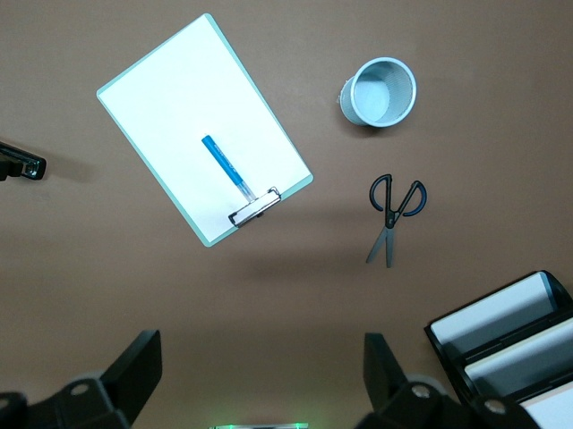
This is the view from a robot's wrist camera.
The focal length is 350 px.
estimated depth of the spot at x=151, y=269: 24.1 inches
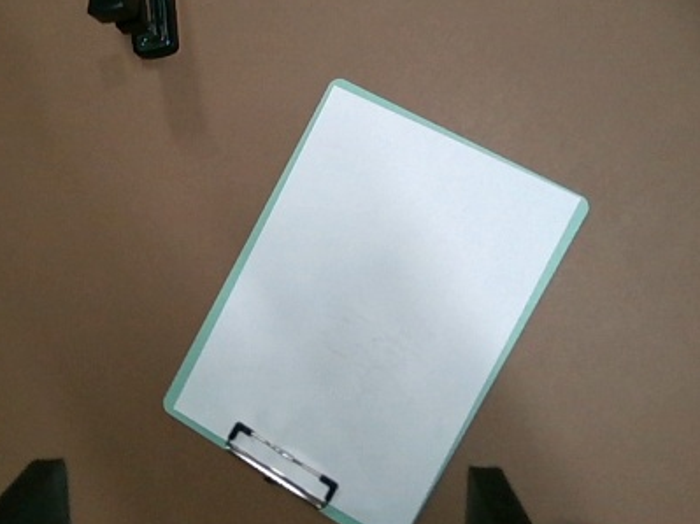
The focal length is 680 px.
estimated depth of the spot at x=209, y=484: 21.9 inches
